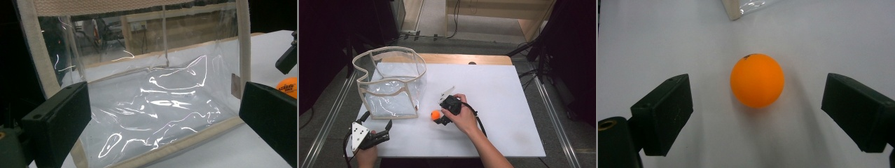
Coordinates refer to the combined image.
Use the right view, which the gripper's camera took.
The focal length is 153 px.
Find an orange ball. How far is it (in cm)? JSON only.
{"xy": [757, 80], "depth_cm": 10.0}
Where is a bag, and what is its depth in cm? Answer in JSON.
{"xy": [734, 10], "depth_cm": 15.0}
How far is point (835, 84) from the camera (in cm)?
8.2
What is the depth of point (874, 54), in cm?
12.8
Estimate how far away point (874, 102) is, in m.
0.062
